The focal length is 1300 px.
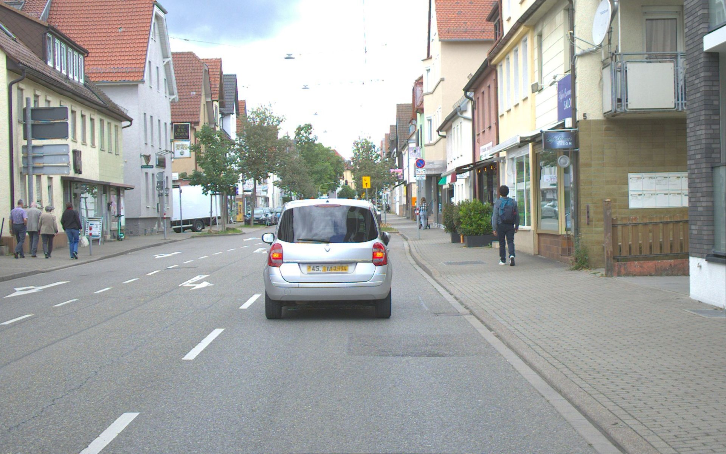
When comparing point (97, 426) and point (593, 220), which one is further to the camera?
point (593, 220)

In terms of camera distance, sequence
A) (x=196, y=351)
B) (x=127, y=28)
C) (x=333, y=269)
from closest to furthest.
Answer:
(x=196, y=351), (x=333, y=269), (x=127, y=28)

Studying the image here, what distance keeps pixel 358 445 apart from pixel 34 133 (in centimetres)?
3560

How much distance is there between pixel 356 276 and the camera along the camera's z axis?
1608 centimetres

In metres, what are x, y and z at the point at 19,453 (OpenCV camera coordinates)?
(-2.21, 1.49, 8.40)

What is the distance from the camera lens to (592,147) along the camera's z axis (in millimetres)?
25834

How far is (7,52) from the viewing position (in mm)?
40461

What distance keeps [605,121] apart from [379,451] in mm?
18521

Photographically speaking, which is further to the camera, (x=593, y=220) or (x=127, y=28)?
(x=127, y=28)

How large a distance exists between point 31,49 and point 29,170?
640cm

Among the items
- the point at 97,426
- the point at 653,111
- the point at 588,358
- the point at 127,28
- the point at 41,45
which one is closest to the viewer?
the point at 97,426

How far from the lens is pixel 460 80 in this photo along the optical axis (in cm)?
6857

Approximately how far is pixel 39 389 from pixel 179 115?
6650 cm

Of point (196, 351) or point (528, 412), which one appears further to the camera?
point (196, 351)

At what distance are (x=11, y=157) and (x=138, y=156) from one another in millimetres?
26525

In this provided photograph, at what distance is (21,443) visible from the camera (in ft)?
28.3

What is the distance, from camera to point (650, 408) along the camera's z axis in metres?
9.54

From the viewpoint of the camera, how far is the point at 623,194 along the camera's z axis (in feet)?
84.8

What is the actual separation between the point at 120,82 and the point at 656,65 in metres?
44.6

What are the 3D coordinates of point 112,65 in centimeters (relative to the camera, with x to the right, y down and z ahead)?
(-1293, -811, 6742)

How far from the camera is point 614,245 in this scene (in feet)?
84.8

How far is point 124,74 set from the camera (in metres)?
66.8

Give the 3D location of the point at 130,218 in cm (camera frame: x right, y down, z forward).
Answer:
(-1044, -18, 5876)
